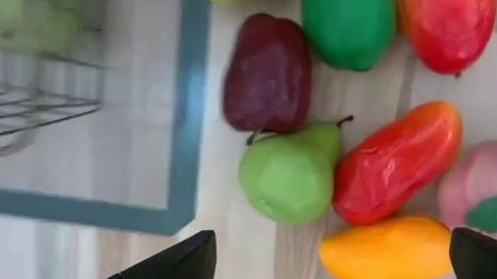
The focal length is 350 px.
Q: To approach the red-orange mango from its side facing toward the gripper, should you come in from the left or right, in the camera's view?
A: left
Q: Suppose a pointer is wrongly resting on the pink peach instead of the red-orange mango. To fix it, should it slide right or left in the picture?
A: left
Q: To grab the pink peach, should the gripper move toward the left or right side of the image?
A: right
